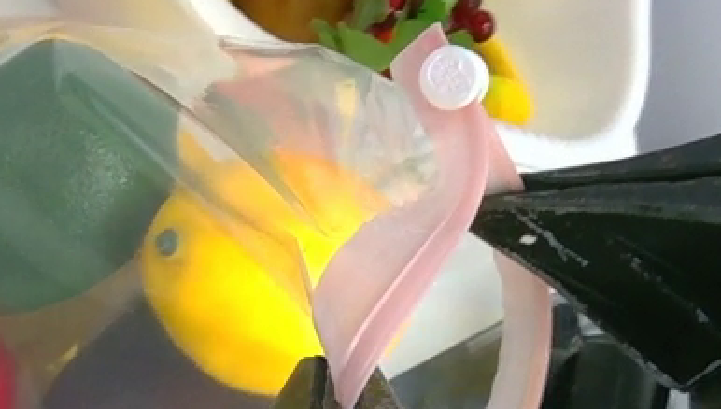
nearest pick (the point at (678, 83), the point at (718, 400)) = the point at (718, 400)
estimated depth of the pink zipper at (402, 258) = 13.4 centimetres
the point at (167, 247) depth = 17.3 centimetres
camera depth of the point at (116, 27) = 34.9 centimetres
the point at (636, 348) z-depth = 23.1 centimetres
Distance (the point at (718, 400), the pink zipper at (402, 258)) = 13.1 centimetres
